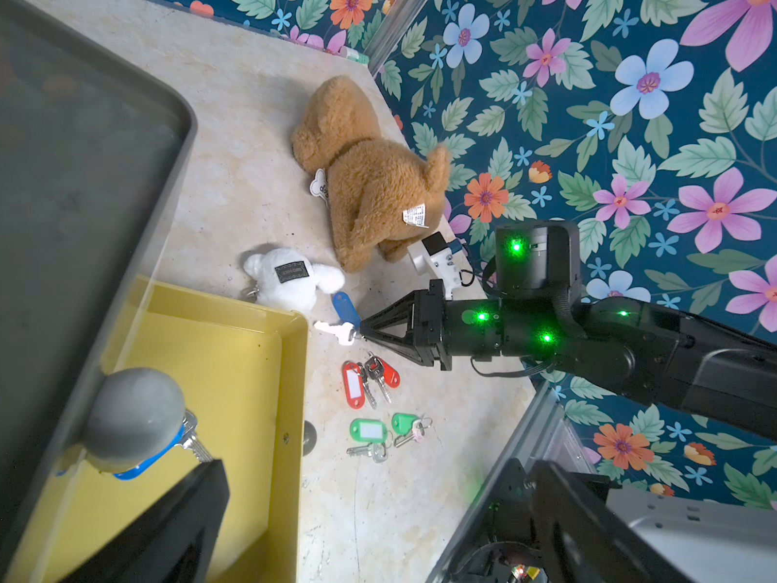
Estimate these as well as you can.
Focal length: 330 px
Q1. Would moving the gripper 10 centimetres in its pointing direction leave it still before the blue-tagged key at <345, 308>? True or false?
A1. True.

Q2. What is the depth gap between the gripper fingertips and the brown teddy bear, along the approach direction only, in centimetres? Roughly is fine. Tell me briefly.
A2. Roughly 32 centimetres.

Q3. what correction lines the end effector up with the brown teddy bear? horizontal and vertical
Give it in centimetres. Roughly is fine. Use a full sentence.
A3. 0 centimetres to the left and 3 centimetres up should do it.

Q4. How much farther forward along the tool axis is the white plush toy than the fingertips, in centimetres? Roughly is fine. Tell me briefly.
A4. About 24 centimetres along the axis.

Q5. The blue-tagged key at <345, 308> right of the gripper? True or false?
A5. False.

Q6. Please say whether the white plush toy lies to the right of the robot's hand. True or false?
A6. False.

